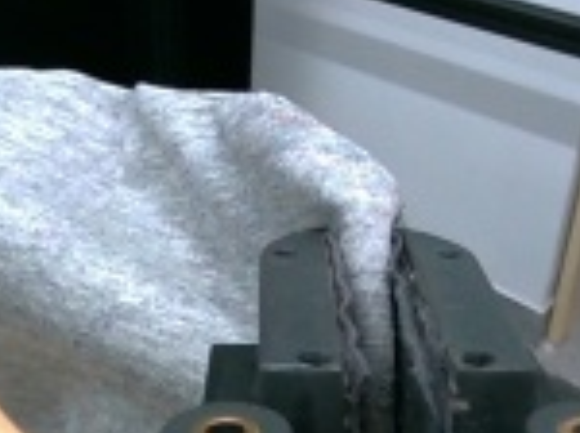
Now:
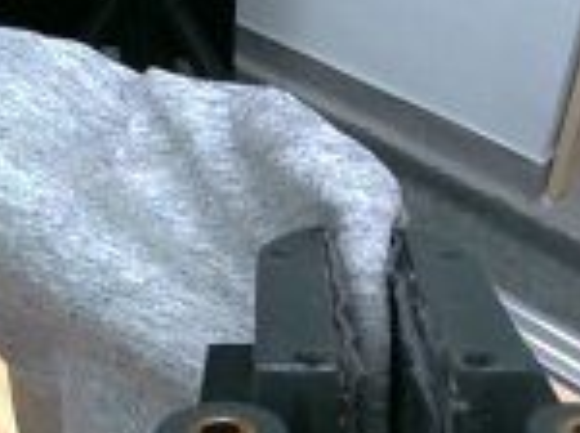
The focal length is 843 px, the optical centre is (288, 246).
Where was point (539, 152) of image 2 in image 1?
[539, 302]
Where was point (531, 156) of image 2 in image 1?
[532, 306]
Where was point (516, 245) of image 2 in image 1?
hidden
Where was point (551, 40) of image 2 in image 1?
[545, 199]
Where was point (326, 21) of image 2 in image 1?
hidden
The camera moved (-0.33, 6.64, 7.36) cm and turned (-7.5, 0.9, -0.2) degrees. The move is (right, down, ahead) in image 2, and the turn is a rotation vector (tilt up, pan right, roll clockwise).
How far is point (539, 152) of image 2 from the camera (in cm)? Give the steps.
In image 1: (539, 302)
Lens distortion: small
Without the rotation = (539, 302) rotated by (7.5, -0.9, 0.2) degrees = (525, 192)
Parallax in y = 192 − 152 = 40 px
Pixels from centre = 192 − 246 = -54 px
Depth = (focal length × move down − pixels from centre × move ahead) ÷ parallax = (843 × 6.64 − (-54) × 7.36) ÷ 40 = (5597.52 − (-397.44)) ÷ 40 = 5994.96 ÷ 40 = 149.9 cm
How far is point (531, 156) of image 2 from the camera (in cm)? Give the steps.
In image 1: (532, 306)
Lens distortion: small
Without the rotation = (532, 306) rotated by (7.5, -0.9, 0.2) degrees = (517, 196)
Parallax in y = 196 − 156 = 40 px
Pixels from centre = 196 − 246 = -50 px
Depth = (focal length × move down − pixels from centre × move ahead) ÷ parallax = (843 × 6.64 − (-50) × 7.36) ÷ 40 = (5597.52 − (-368)) ÷ 40 = 5965.52 ÷ 40 = 149.1 cm
